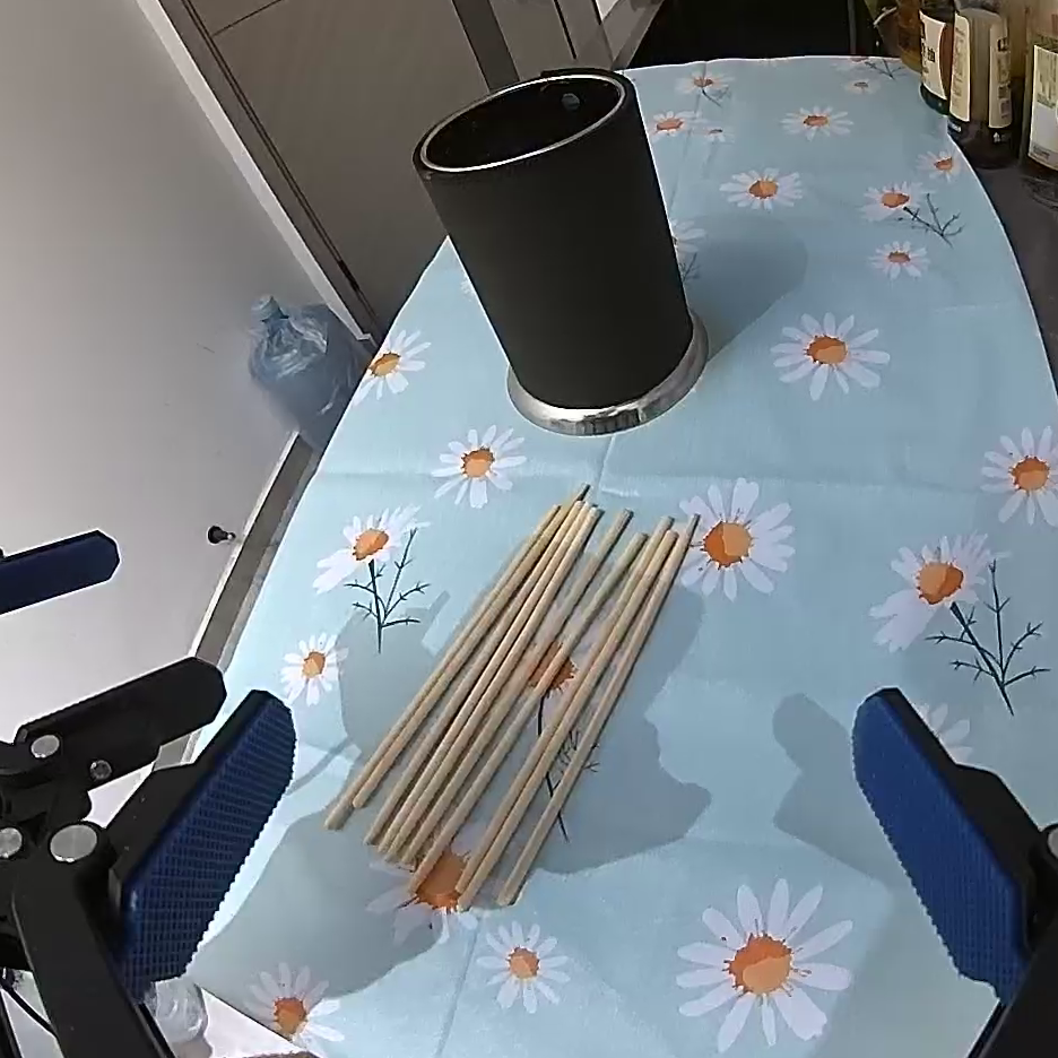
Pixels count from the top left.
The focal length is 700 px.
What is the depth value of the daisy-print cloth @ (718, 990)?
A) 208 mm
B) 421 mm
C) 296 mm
A
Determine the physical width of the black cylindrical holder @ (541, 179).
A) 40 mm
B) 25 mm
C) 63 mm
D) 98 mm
D
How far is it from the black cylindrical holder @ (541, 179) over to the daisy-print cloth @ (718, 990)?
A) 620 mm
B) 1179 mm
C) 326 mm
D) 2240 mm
C
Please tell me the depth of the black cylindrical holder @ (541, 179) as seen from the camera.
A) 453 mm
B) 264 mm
B
